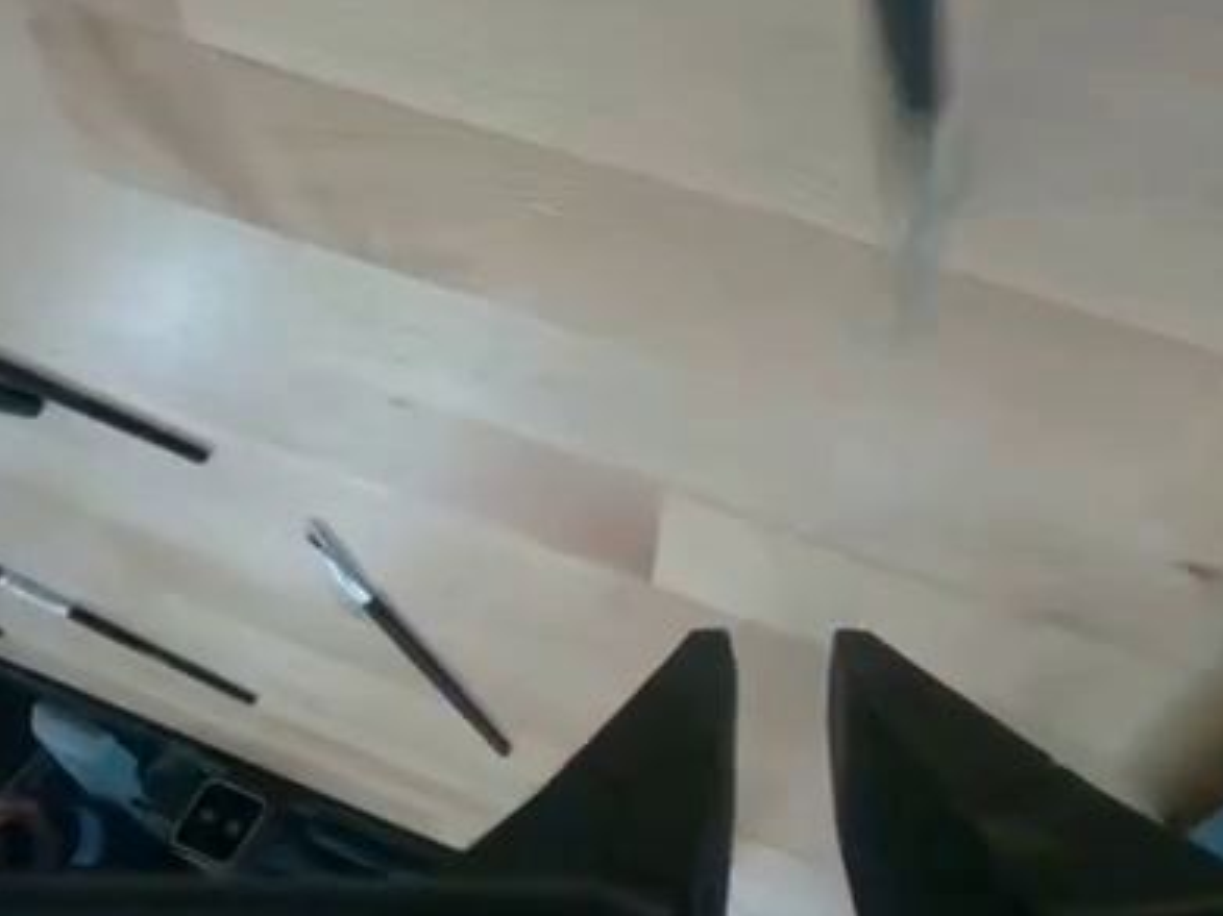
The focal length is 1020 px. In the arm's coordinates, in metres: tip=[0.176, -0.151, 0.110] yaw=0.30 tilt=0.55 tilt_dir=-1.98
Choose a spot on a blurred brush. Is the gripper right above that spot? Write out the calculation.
Blurred brush: pixel (905, 110)
Spot straight below the gripper: (977, 220)
Offset right in the picture: about -0.016 m
Offset up in the picture: about 0.019 m
Picture right, in the arm's axes = (cos(yaw), sin(yaw)) = (cos(0.30), sin(0.30)) = (0.955, 0.296)
Picture up, in the arm's axes = (-sin(yaw), cos(yaw)) = (-0.296, 0.955)
Move = offset right * picture right + offset up * picture up = -0.016 * (0.955, 0.296) + 0.019 * (-0.296, 0.955) = (-0.021, 0.013) m
Target = tip + move = (0.176, -0.151) + (-0.021, 0.013) = (0.155, -0.138) m
Length of the move = sqrt((-0.021)^2 + 0.013^2) = 0.025 m
Lined up (within 0.02 m)? 0.025 >= 0.02, so no
